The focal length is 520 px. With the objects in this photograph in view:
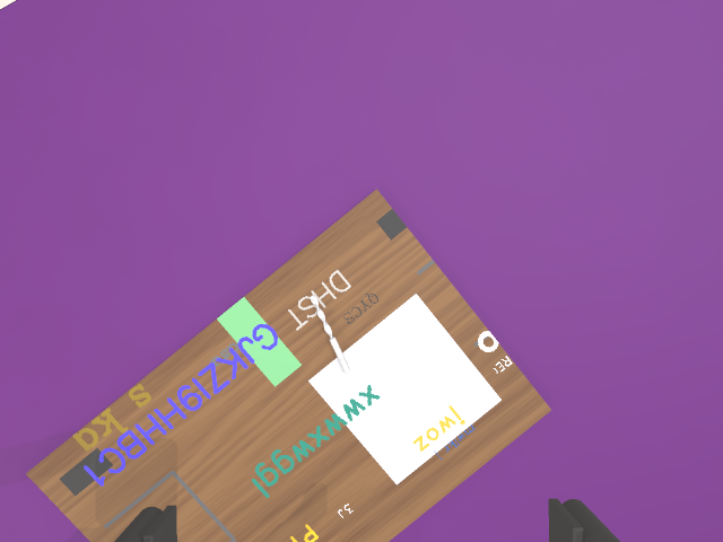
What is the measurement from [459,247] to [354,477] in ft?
0.586

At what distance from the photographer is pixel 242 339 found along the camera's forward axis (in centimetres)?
35.7

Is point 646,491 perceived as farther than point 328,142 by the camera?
Yes

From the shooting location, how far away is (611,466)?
1.264 feet

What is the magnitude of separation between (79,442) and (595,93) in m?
0.428

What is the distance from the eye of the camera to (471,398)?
1.217 ft

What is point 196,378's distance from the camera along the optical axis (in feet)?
1.171

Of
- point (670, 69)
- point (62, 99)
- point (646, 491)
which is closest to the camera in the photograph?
point (62, 99)

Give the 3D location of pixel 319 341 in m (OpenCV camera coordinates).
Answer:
(-0.029, 0.049, 0.360)

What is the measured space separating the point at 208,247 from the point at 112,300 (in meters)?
0.074

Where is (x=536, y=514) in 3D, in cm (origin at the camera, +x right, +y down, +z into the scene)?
(12.9, 18.0, 38.5)

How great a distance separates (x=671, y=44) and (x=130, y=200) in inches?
15.17

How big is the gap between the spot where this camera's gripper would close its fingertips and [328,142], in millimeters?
269

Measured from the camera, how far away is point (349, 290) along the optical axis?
359 mm

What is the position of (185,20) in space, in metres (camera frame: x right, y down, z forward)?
(-0.114, -0.163, 0.340)

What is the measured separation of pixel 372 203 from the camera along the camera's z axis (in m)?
0.355

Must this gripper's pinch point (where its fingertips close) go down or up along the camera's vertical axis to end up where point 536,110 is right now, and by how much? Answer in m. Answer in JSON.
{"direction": "up", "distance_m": 0.181}

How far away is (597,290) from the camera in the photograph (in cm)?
37.3

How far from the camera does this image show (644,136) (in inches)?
14.40

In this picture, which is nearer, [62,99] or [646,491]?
[62,99]

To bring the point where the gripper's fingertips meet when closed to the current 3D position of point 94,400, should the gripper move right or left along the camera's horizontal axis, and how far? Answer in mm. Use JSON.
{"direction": "left", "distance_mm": 183}

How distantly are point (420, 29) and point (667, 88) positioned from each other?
178 millimetres

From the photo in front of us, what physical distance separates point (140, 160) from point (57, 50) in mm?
86

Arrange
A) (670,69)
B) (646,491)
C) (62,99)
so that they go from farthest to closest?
(646,491)
(670,69)
(62,99)

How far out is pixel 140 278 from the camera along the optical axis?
1.154 ft

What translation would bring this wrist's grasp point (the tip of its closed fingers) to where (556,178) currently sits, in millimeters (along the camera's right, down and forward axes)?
(136, -134, 230)

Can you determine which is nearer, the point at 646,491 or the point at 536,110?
the point at 536,110
